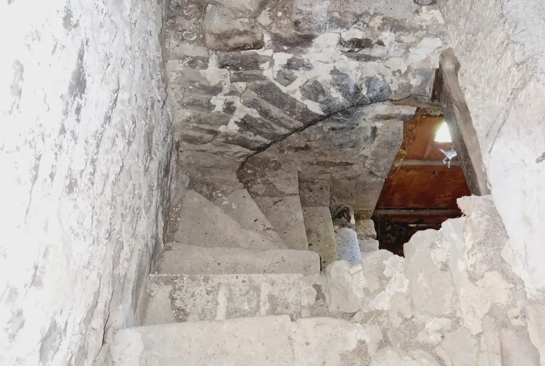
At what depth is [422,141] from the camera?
432 centimetres

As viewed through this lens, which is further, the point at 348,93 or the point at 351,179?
the point at 351,179

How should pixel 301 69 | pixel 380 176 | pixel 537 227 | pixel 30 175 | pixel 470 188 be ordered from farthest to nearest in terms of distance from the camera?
pixel 380 176 > pixel 301 69 > pixel 470 188 > pixel 537 227 > pixel 30 175

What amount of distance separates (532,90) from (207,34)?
5.19ft

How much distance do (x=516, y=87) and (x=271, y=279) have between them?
123cm

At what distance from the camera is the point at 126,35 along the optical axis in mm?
1516

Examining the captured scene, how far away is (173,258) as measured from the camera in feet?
7.36

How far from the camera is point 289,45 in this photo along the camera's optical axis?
2.22 metres

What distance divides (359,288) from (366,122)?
1826mm

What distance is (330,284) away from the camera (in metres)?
1.73

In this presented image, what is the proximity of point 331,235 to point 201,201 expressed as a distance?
4.33 ft

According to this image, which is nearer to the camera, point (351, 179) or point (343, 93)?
point (343, 93)

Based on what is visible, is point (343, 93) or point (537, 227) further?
point (343, 93)

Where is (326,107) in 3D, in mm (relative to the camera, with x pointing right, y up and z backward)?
(347, 482, -2549)

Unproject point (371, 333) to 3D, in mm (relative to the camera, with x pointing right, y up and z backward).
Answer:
(374, -566, -1505)

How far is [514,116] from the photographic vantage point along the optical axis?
52.9 inches

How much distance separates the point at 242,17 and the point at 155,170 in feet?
3.12

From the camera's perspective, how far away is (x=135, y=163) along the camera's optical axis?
1.74m

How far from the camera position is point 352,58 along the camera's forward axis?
2314mm

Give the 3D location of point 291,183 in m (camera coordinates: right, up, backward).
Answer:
(0.16, 0.00, -3.40)

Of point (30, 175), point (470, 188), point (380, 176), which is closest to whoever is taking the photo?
point (30, 175)

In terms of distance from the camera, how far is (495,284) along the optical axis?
1207mm

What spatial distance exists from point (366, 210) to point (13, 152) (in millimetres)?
3751
